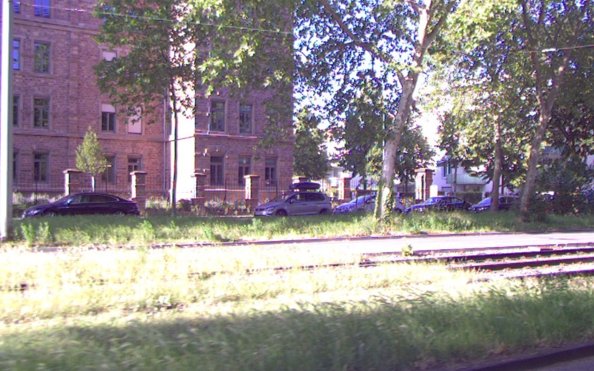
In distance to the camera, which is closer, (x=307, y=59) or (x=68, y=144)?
(x=307, y=59)

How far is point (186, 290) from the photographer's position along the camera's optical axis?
7.58m

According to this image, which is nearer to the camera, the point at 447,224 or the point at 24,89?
the point at 447,224

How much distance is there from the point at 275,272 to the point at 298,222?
13710mm

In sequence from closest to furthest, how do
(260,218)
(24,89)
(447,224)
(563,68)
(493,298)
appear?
(493,298) → (260,218) → (447,224) → (563,68) → (24,89)

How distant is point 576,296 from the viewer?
6.43 meters

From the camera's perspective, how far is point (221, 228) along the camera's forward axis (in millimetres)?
19908

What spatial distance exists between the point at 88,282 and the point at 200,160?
35.5m

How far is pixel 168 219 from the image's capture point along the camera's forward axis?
20.2 m

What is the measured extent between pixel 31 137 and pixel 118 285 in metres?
37.7

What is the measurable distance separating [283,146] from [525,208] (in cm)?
2100

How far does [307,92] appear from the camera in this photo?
27.5 m

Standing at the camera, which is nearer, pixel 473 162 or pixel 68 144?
pixel 68 144

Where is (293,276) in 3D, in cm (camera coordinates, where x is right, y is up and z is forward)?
(-6, -129, 883)

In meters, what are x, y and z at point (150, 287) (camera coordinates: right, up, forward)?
(-1.89, -1.26, 7.57)

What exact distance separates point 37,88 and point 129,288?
38.6 metres

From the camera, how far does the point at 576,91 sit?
36.2 meters

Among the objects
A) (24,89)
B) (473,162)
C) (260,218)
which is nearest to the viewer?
(260,218)

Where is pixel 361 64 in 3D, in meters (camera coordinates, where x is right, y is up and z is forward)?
(2.78, 5.09, 26.29)

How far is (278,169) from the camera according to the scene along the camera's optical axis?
46.2m

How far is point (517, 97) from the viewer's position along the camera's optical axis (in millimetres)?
40299

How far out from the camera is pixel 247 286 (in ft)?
26.4

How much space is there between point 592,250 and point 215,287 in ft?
35.8
